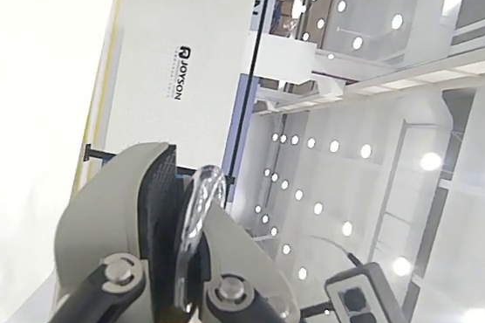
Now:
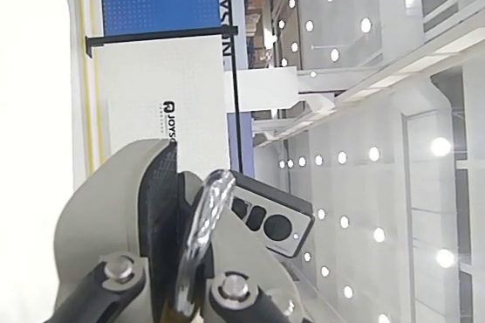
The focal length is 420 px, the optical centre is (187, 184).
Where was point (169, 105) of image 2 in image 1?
[185, 50]
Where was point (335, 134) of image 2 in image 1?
[334, 121]
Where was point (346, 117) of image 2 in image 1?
[350, 108]
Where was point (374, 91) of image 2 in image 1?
[385, 90]
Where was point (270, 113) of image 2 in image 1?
[278, 84]
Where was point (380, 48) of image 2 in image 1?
[404, 49]
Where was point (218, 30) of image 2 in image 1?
out of view
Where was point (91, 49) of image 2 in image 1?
out of view
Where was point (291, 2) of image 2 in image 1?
out of view
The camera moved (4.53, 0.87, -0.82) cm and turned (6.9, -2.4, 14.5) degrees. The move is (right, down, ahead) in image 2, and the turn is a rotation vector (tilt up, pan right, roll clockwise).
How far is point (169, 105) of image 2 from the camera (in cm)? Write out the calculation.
Same point in image 1: (185, 50)
Lens distortion: small
With the camera's turn undone = (185, 50) rotated by (-6.9, 2.4, -14.5) degrees = (176, 106)
Disparity in x = 176 - 169 = 7 px, too small to triangulate
Estimated depth ≈ 300.6 cm
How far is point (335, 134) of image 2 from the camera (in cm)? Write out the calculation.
Same point in image 1: (334, 121)
Lens distortion: small
With the camera's turn undone = (334, 121) rotated by (-6.9, 2.4, -14.5) degrees = (337, 134)
Disparity in x = 337 - 335 = 2 px, too small to triangulate
Estimated depth ≈ 687.6 cm
